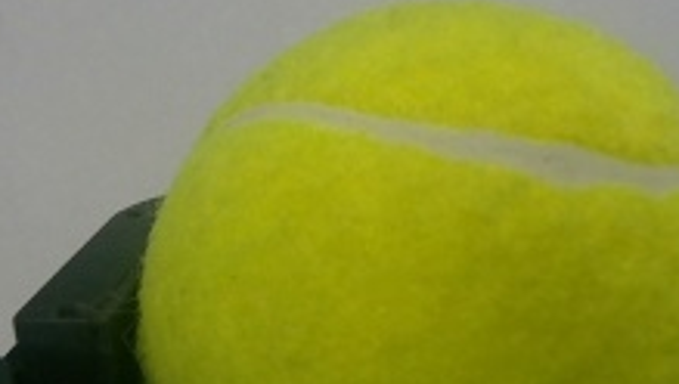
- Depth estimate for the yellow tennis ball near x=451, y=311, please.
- roughly 0.055 m
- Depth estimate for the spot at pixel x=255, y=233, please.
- roughly 0.062 m
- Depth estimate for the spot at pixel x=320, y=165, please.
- roughly 0.062 m
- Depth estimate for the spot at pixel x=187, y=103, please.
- roughly 0.223 m
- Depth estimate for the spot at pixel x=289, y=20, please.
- roughly 0.229 m
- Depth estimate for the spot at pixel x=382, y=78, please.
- roughly 0.066 m
